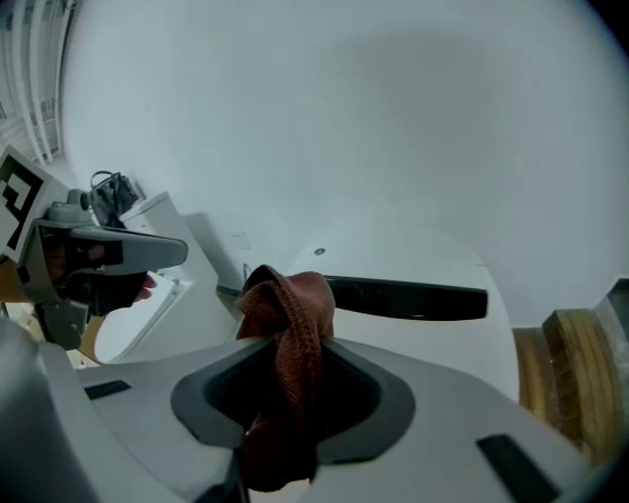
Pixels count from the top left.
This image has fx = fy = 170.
the lid seen at 432,257 z distance from camera: 25.9 cm
Euclidean the cloth seen at 295,337–the point at 166,279: 69.9 cm
estimated depth of the cloth seen at 295,337: 8.7 cm
the point at 246,332 distance to camera: 10.8 cm
more distant: the point at 182,390 or the point at 166,279: the point at 166,279
